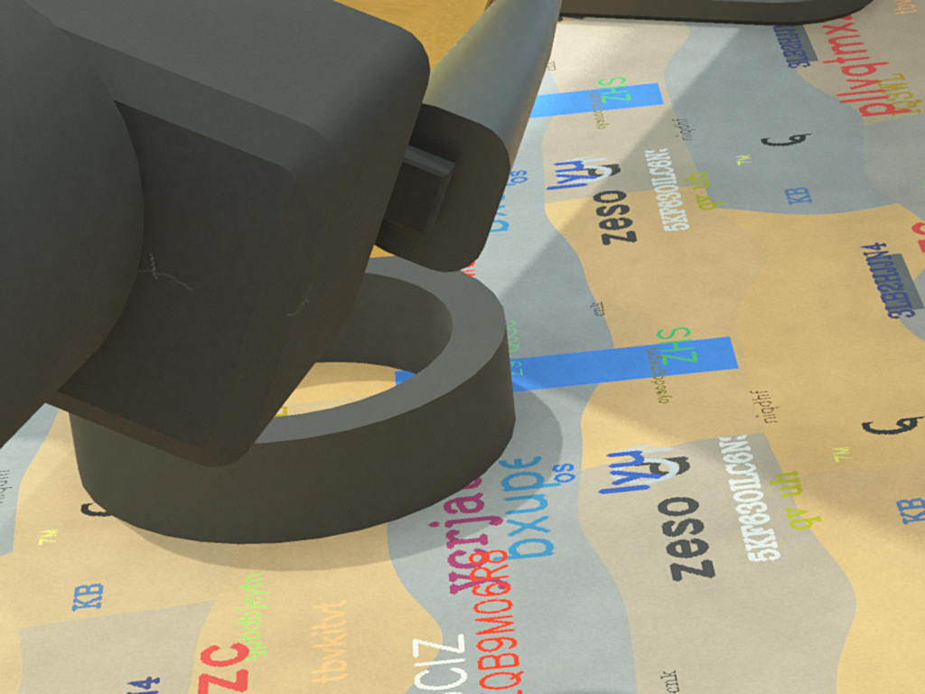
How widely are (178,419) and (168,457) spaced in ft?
0.920

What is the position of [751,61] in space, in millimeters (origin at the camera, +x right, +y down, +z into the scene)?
(83, -82, 884)

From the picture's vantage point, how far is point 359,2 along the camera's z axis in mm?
515

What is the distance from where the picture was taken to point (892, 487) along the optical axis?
645 mm

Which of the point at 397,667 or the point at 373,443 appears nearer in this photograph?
the point at 397,667

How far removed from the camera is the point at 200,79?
358mm

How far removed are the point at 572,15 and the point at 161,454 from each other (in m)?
0.326

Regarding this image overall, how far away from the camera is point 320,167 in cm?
35.6

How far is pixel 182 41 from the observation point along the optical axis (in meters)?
0.368

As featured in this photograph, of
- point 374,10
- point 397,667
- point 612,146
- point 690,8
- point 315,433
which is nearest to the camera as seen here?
point 374,10

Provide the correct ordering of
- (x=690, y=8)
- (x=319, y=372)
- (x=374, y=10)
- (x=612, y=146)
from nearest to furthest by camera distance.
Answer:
(x=374, y=10), (x=319, y=372), (x=612, y=146), (x=690, y=8)

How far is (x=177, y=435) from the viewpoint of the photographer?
369 mm

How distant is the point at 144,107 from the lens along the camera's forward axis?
35.6 centimetres

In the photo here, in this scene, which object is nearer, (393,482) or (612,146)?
(393,482)

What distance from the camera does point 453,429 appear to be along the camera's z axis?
0.656m

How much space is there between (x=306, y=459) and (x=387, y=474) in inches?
0.73

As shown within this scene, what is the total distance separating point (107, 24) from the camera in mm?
365

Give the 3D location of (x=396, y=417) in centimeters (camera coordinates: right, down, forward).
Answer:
(-1.4, 1.5, 64.5)

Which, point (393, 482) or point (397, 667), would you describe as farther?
point (393, 482)

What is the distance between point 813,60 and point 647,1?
0.211 ft

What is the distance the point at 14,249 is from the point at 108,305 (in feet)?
0.110

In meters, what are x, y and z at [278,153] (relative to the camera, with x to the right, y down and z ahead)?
(-0.021, -0.022, 0.355)

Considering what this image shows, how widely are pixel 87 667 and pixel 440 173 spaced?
23.0 centimetres
